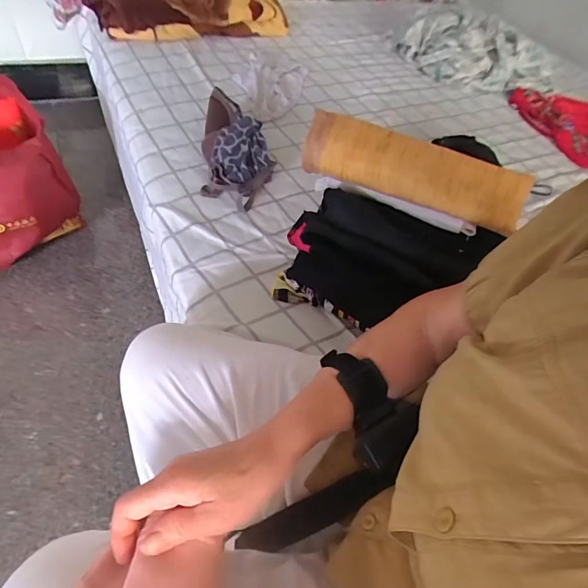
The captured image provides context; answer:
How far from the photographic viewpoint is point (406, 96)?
1.09m

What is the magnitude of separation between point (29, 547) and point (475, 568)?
780mm

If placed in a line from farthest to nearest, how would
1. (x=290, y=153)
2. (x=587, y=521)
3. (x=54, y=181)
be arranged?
(x=54, y=181) → (x=290, y=153) → (x=587, y=521)

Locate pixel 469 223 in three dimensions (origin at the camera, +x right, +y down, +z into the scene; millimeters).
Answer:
(233, -94, 531)

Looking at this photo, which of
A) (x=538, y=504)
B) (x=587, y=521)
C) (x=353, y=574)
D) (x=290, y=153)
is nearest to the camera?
(x=587, y=521)

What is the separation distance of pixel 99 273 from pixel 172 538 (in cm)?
92.3

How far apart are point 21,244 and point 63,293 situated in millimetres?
148

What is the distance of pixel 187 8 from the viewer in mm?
1047

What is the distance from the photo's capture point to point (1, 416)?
0.81m

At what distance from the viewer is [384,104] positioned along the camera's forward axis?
105.3cm

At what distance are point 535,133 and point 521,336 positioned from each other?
3.496 feet

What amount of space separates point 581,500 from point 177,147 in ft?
2.59

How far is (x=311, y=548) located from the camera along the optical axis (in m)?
0.39

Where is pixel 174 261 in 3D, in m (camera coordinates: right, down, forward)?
(-0.184, -0.049, 0.616)

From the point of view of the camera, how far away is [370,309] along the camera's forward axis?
1.795 feet

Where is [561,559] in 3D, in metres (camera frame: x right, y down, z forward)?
(0.112, 0.111, 0.167)

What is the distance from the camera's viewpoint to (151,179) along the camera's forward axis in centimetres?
70.9

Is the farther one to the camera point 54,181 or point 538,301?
point 54,181

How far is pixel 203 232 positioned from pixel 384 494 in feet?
1.51

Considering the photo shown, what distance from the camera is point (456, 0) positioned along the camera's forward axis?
5.326ft

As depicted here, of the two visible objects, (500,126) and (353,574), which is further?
(500,126)

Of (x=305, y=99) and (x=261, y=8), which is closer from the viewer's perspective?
(x=305, y=99)

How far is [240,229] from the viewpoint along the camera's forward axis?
2.141 feet
